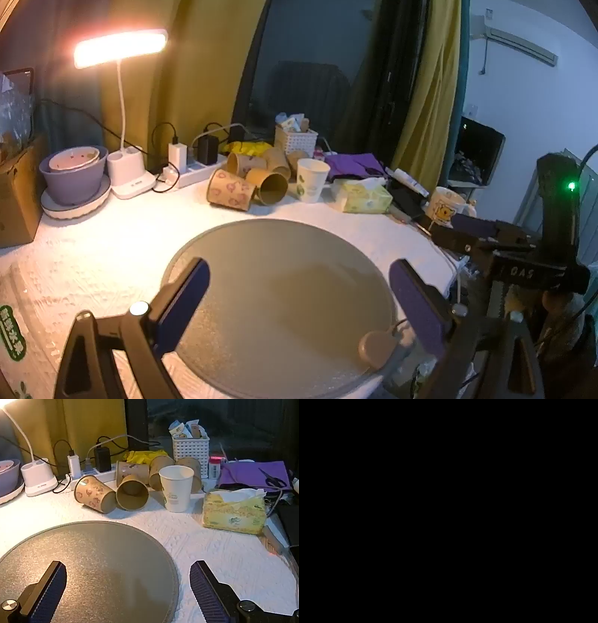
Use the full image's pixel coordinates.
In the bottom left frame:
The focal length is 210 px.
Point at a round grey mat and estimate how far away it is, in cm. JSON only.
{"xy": [80, 584], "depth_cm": 29.0}
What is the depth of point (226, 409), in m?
0.689
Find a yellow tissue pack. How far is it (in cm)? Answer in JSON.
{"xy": [234, 511], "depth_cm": 33.8}
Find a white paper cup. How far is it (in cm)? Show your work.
Position in the image: (176, 488)
Opposite edges: (162, 487), (191, 490)
Size in pixels = √((191 − 162)² + (490 − 487)²) = 29 px
Physical size ≈ 5.9 cm
Depth = focal length × physical size / size in pixels = 210 × 5.9 / 29 = 42.7 cm
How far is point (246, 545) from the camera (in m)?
0.323
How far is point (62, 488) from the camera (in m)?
0.597
